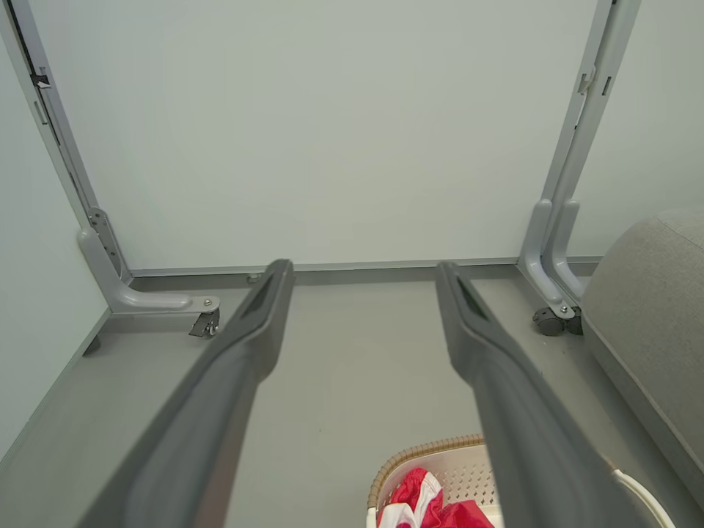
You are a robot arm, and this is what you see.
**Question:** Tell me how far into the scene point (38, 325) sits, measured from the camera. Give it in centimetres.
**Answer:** 54.1

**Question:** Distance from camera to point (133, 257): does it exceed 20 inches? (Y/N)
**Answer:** Y

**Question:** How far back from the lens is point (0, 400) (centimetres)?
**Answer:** 47.1

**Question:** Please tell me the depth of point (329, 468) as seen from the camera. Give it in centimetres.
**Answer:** 56.4

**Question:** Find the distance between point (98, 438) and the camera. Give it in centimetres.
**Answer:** 59.4

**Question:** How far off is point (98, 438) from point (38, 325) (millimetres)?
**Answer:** 211

